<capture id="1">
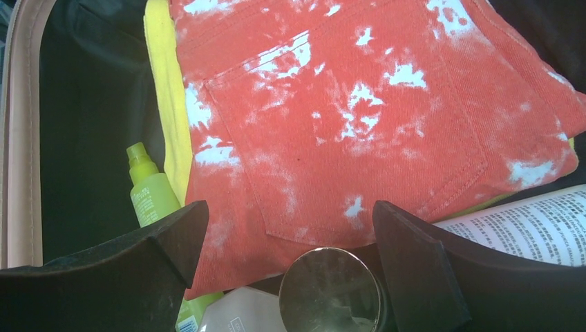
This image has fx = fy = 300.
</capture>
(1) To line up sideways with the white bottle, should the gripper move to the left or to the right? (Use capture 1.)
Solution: right
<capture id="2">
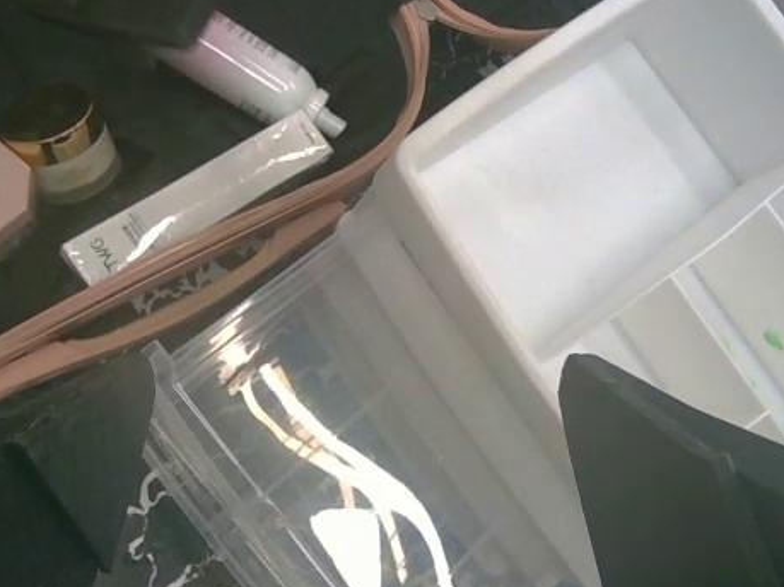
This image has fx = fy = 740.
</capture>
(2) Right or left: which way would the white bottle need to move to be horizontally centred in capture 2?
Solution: right
